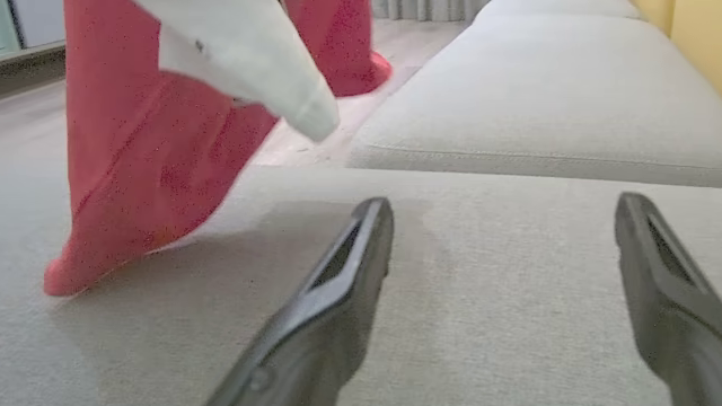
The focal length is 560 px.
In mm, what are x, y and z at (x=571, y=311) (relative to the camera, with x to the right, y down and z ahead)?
(118, 63, 302)

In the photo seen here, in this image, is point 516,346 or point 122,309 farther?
point 122,309

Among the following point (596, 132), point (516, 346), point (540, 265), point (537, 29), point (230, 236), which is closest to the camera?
point (516, 346)

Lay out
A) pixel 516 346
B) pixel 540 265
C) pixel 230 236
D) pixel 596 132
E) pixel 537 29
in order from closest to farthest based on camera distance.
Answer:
pixel 516 346 → pixel 540 265 → pixel 230 236 → pixel 596 132 → pixel 537 29

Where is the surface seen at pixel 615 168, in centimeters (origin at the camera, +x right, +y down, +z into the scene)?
(29.6, -3.9, 60.9)

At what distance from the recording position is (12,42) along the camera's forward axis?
235.5 cm

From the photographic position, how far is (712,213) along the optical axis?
1.284ft

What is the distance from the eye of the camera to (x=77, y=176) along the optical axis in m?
0.323

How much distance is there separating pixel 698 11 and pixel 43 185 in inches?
49.04

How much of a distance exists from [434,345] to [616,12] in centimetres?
161.5

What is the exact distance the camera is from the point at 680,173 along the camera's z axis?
0.586 metres

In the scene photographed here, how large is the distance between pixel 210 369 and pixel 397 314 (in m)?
0.096

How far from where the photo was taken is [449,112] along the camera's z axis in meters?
0.737

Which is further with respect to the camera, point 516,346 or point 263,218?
point 263,218

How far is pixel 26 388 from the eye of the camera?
0.314m

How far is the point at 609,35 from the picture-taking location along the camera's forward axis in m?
1.158

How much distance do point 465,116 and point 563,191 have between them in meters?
0.287

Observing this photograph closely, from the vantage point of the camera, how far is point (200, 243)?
417mm

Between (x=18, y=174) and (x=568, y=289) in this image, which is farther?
(x=18, y=174)

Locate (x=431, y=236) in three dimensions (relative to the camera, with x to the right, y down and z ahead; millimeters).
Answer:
(49, 23, 391)

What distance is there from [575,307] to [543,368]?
52 mm

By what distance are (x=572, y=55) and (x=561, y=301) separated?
0.770 metres

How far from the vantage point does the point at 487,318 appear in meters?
0.306
